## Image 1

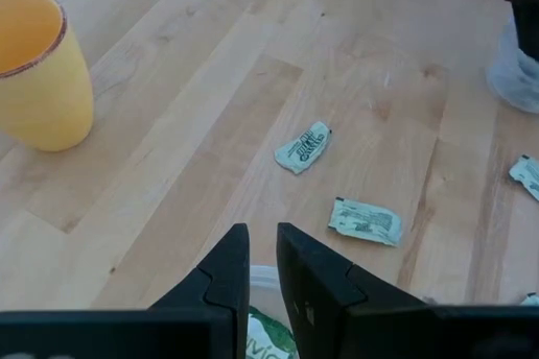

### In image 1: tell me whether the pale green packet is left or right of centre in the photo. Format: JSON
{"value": "right"}

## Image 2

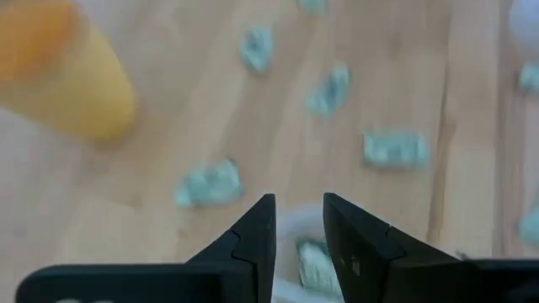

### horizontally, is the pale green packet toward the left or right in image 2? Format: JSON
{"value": "right"}

